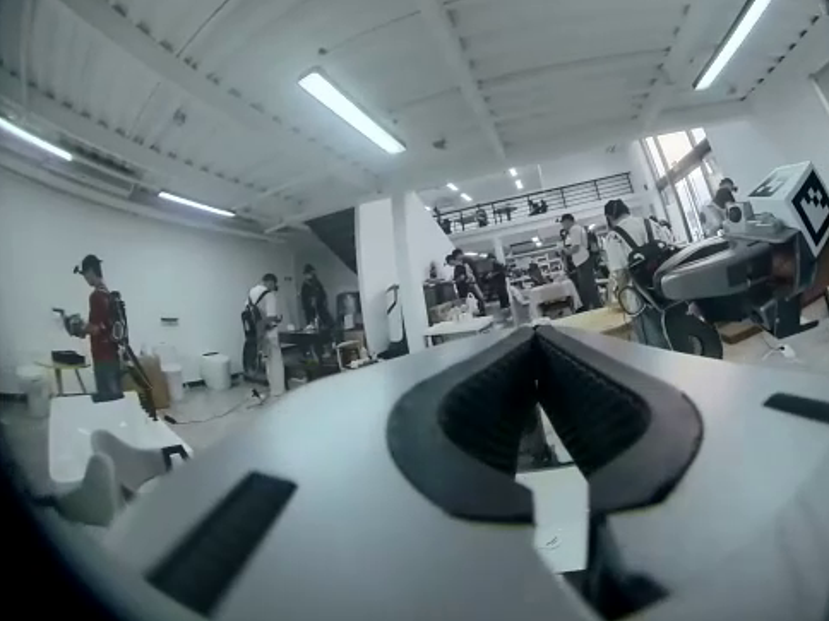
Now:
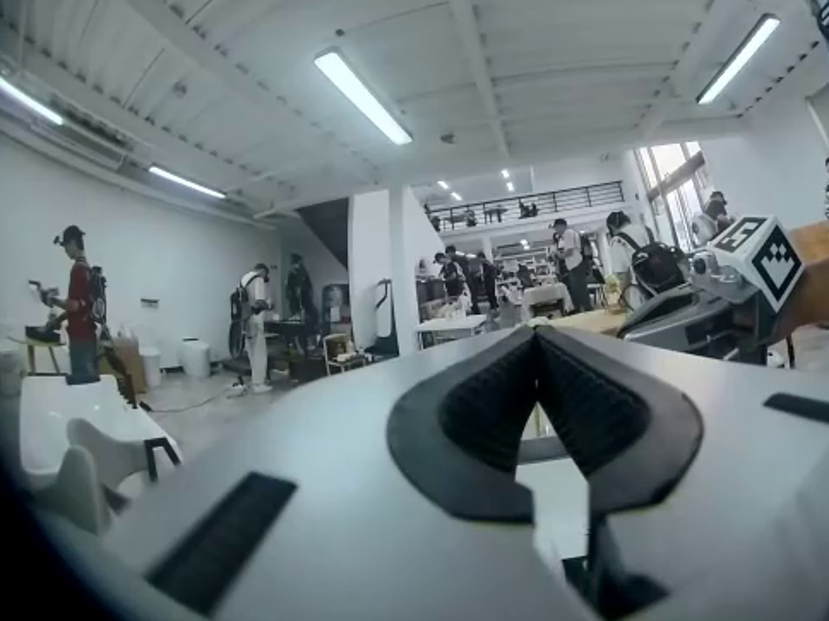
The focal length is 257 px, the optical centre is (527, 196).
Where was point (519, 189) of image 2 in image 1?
[528, 186]
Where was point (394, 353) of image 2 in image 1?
[401, 356]
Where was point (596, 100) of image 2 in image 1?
[590, 93]
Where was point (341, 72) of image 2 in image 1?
[325, 89]
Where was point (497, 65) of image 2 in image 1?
[481, 68]
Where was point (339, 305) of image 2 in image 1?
[353, 312]
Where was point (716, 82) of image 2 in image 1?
[712, 66]
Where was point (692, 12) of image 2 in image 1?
out of view
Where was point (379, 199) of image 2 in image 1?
[383, 207]
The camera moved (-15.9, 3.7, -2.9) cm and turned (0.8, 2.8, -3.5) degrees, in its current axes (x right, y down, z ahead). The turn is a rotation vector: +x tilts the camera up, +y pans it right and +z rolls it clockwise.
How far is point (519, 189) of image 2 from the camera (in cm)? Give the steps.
Same point in image 1: (528, 186)
Lens distortion: small
With the camera's turn undone = (528, 186) rotated by (-0.8, -2.8, 3.5) degrees = (516, 189)
Parallax in x = 516 - 519 = -3 px, too small to triangulate
Depth by eye ~ 556.0 cm
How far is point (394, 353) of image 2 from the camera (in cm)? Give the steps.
Same point in image 1: (401, 356)
Lens distortion: too large to triangulate
Depth by eye ~ 297.5 cm
